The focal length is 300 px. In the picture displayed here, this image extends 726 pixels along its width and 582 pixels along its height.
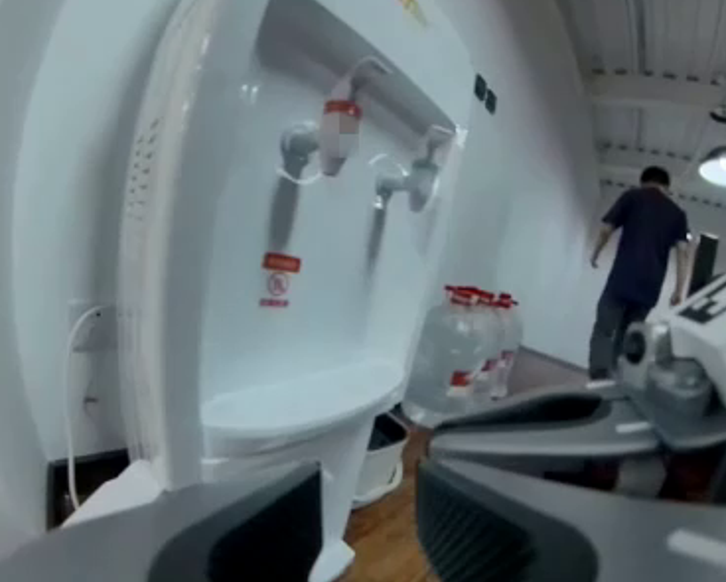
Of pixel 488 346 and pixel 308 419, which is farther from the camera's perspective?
pixel 488 346

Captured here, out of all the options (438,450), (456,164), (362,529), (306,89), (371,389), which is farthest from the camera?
(362,529)

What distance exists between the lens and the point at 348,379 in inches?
11.29

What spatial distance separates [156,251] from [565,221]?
307.2 centimetres

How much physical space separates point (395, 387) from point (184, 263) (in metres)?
0.230

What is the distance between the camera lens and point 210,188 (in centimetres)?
14.4

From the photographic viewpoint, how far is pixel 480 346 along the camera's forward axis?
947 millimetres

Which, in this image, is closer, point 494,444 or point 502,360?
point 494,444

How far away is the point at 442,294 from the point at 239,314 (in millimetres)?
1082

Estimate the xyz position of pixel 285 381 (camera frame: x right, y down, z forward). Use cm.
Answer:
(-6.9, 8.0, 24.9)

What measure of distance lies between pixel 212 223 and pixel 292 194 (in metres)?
0.081

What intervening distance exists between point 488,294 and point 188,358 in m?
1.175

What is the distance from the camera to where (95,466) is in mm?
406

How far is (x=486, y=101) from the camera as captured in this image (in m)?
1.142

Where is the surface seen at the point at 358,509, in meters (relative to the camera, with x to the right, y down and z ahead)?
(-0.007, 0.493, 0.566)

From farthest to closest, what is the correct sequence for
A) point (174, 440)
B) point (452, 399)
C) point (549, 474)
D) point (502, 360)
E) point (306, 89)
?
point (502, 360) → point (452, 399) → point (306, 89) → point (174, 440) → point (549, 474)

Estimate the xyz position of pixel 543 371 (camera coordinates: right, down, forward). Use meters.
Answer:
(1.319, 0.568, 1.931)

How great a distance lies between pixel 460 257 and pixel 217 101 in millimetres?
1225

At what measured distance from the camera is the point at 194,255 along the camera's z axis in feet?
0.477

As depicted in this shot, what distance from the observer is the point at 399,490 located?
0.653 m

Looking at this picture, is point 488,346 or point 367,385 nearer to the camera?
point 367,385

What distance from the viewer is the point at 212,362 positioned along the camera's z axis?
19.1cm

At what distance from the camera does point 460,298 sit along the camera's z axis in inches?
39.49
